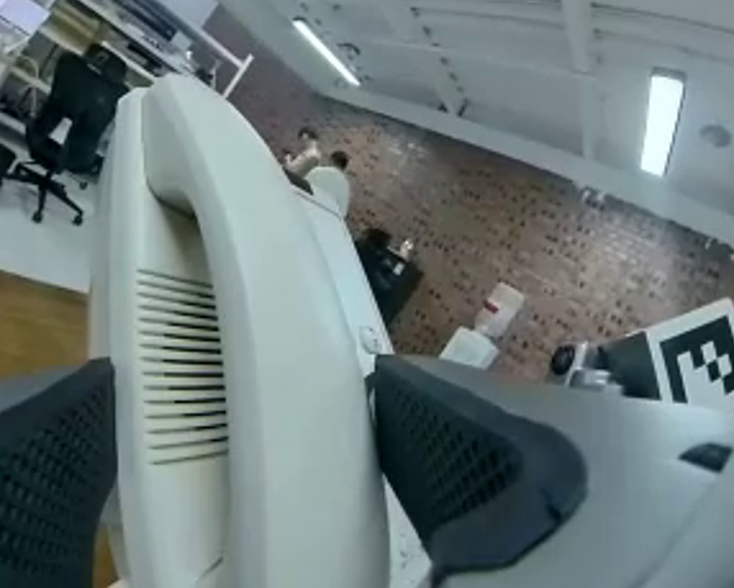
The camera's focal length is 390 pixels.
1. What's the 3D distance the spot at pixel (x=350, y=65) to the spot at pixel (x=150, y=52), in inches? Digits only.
86.1
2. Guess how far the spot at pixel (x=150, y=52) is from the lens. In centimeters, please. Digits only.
269.4
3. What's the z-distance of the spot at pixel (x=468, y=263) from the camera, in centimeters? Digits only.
363.0
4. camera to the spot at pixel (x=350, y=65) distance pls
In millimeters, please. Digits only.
3755
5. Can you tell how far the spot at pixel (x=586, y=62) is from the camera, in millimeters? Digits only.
2150
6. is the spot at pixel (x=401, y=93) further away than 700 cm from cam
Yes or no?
No.
